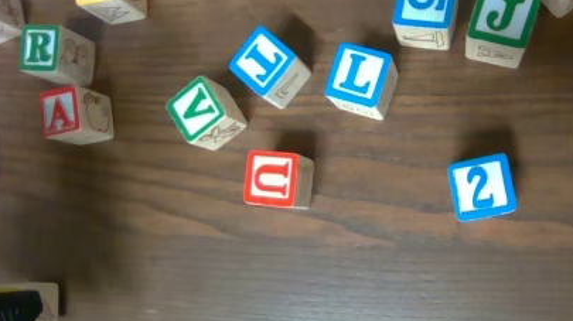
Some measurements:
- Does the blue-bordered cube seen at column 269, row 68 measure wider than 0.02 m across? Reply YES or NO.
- YES
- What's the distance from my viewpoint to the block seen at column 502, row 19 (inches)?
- The distance between the lens and the block seen at column 502, row 19 is 8.9 in.
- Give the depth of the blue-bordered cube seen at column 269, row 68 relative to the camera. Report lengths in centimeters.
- Seen from the camera, the blue-bordered cube seen at column 269, row 68 lies at a depth of 25.5 cm.
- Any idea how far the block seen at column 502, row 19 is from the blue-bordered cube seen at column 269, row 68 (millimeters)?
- The block seen at column 502, row 19 and the blue-bordered cube seen at column 269, row 68 sit about 125 mm from each other.
